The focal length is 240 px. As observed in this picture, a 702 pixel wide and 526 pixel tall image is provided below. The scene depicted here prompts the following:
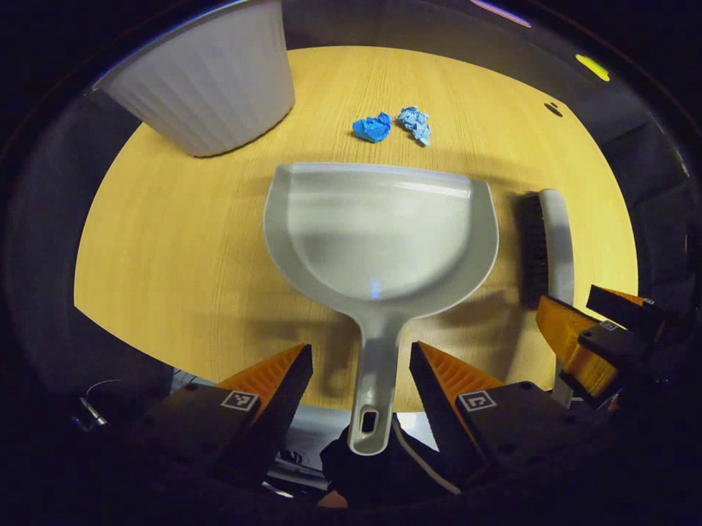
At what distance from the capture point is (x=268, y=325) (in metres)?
0.19

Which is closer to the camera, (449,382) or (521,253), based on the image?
(449,382)

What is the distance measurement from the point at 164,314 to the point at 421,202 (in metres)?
0.30

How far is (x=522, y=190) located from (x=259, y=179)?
0.989 feet

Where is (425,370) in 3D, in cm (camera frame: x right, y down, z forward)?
(4.2, 6.9, 11.4)

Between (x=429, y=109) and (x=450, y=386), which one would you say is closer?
(x=450, y=386)

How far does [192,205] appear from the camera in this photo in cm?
22.0

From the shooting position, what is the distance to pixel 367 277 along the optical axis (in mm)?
189

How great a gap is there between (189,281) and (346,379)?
0.628 feet

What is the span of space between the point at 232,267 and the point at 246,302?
0.134 feet

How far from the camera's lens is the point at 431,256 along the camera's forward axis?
0.19m

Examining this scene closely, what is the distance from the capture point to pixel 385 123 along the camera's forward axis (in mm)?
205

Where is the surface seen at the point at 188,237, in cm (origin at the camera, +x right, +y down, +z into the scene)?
(-18.0, -3.3, 21.3)

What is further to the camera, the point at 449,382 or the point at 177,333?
the point at 177,333

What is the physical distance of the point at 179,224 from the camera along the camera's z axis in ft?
0.71

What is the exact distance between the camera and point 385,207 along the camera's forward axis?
198 mm

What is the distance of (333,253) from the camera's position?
0.635 feet
